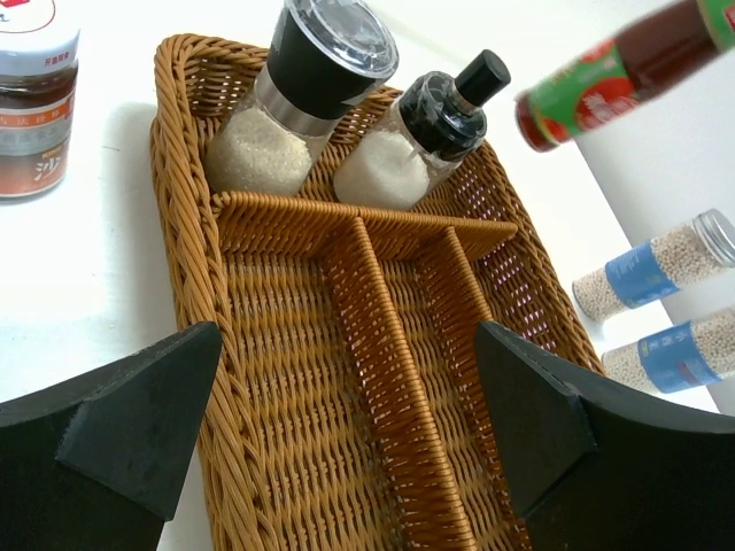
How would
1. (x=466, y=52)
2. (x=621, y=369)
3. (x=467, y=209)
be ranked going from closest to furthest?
(x=467, y=209), (x=621, y=369), (x=466, y=52)

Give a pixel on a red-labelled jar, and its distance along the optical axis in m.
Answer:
[35,103], 0.185 m

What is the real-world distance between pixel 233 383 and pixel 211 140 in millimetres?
169

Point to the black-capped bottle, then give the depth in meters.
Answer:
(431,125), 0.276 meters

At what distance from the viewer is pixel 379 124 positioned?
306 millimetres

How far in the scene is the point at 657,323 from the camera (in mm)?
594

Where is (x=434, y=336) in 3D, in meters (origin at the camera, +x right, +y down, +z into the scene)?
(0.056, 0.041, 0.335)

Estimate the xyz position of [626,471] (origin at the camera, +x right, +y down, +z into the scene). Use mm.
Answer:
(38, 27, 63)

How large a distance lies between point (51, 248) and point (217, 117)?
0.477 feet

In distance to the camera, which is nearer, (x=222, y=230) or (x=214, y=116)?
(x=222, y=230)

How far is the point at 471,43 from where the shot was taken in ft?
2.06

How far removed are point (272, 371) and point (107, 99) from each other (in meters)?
0.21

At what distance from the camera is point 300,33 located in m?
0.20

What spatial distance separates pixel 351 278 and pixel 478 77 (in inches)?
5.58

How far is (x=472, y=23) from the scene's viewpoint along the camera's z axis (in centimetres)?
60.0

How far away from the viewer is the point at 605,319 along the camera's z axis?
0.50m

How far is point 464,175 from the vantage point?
1.389ft

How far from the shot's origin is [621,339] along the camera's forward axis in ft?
1.69

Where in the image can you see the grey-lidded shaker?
(306, 92)

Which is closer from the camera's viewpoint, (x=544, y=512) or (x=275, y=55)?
(x=544, y=512)
